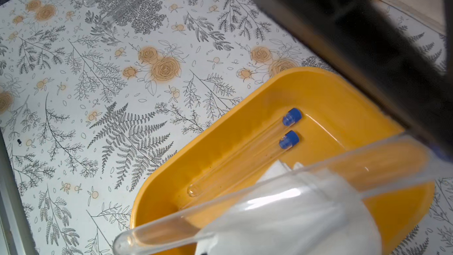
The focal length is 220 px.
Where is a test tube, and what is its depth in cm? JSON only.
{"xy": [262, 150], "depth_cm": 25.1}
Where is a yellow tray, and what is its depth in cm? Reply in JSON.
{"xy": [343, 123], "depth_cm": 24.1}
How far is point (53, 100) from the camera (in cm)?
28.6
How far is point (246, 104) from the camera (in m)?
0.23
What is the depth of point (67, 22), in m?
0.32
